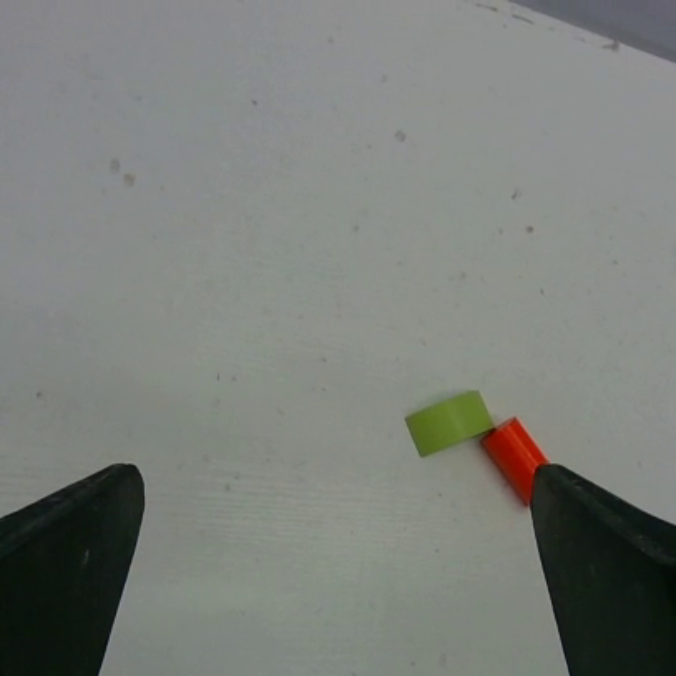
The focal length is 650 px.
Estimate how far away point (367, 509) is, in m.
0.350
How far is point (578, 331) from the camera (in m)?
0.433
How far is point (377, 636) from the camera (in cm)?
33.2
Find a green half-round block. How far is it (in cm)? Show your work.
Location: (457, 419)
Opposite edges: (413, 436), (486, 408)
Size in the image = √((486 - 413)² + (436 - 408)²) = 78 px
Actual size ≈ 4.7 cm
Depth = focal length · actual size / size in the image = 650 · 4.7 / 78 = 39.2 cm
